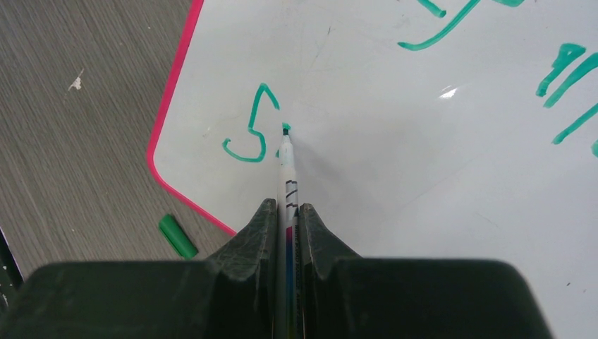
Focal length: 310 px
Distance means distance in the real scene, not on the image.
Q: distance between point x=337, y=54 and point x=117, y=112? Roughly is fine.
~22 centimetres
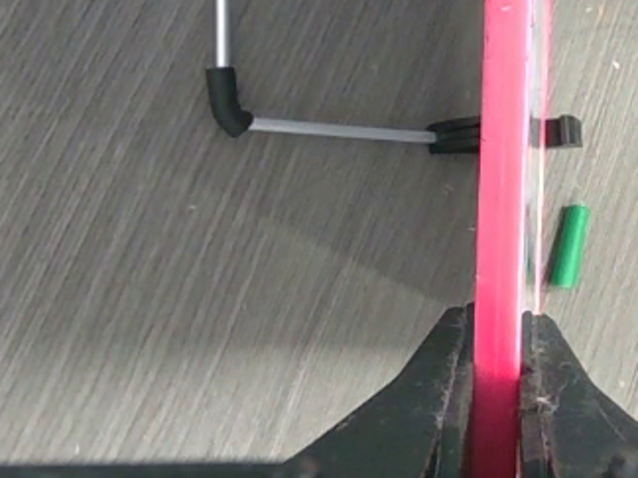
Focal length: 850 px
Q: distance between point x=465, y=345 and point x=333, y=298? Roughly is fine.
~23 centimetres
